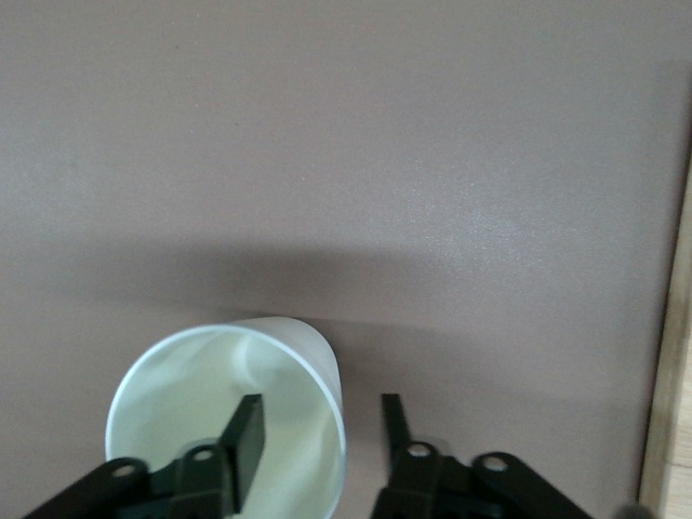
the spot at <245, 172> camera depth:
202 mm
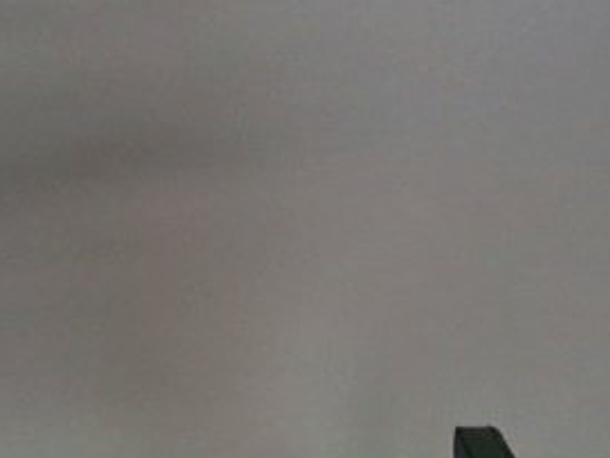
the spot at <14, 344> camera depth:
658 mm
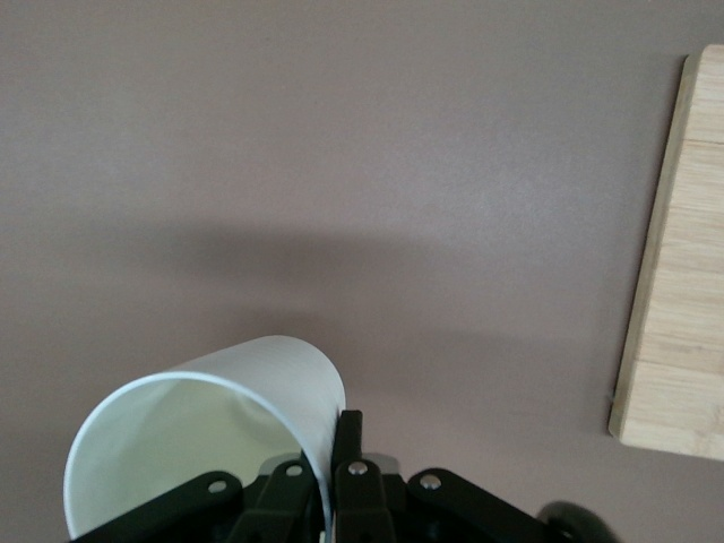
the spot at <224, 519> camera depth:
105 mm
